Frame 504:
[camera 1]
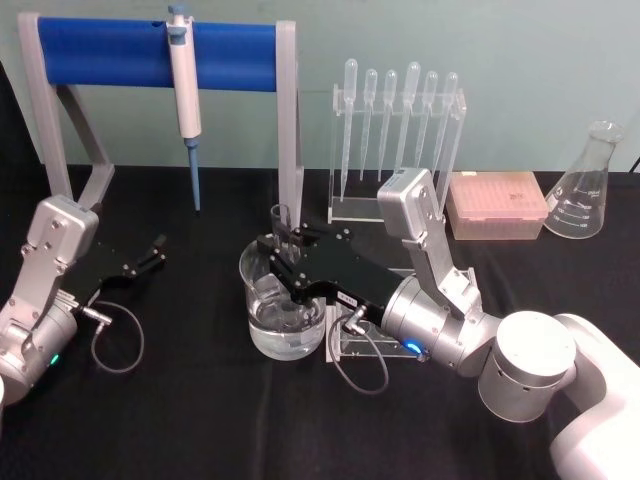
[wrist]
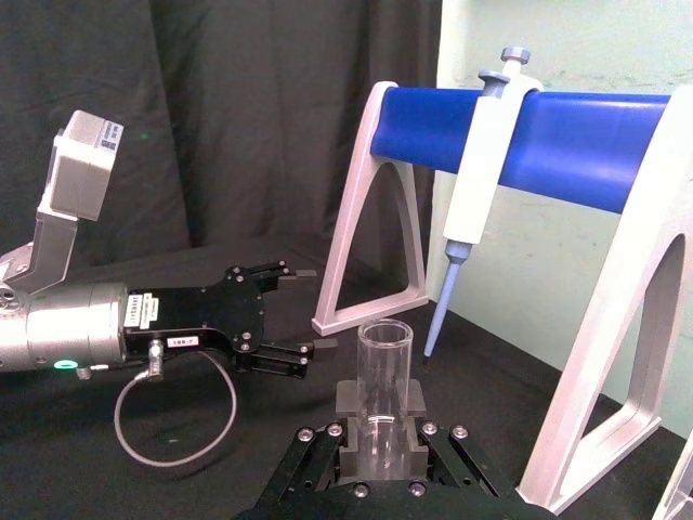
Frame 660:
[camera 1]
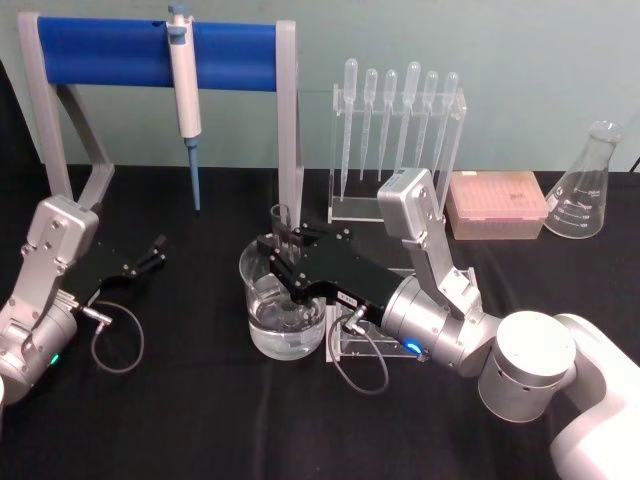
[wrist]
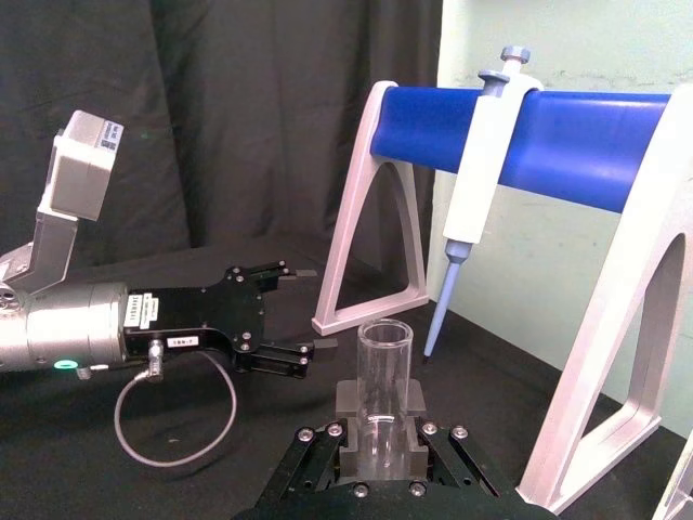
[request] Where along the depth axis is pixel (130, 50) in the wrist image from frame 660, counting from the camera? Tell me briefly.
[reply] Estimated at 573 mm.
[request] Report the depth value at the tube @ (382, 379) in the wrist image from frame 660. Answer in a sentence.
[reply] That's 140 mm.
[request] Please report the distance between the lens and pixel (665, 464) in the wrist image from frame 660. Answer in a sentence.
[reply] It's about 339 mm away.
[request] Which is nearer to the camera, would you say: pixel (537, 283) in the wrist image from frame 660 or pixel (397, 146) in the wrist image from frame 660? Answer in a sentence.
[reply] That would be pixel (397, 146) in the wrist image from frame 660.
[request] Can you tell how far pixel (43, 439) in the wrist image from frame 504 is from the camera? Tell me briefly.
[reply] Depth: 351 mm.
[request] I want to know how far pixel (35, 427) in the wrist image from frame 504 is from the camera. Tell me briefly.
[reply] Approximately 361 mm.
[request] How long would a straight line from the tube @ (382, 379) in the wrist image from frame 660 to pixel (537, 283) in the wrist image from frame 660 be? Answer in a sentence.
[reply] The distance is about 720 mm.
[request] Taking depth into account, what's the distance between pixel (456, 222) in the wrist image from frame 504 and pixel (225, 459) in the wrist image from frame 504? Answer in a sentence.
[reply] It comes to 257 mm.
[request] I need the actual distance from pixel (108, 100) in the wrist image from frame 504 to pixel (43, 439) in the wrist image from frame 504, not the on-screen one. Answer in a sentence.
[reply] I get 440 mm.
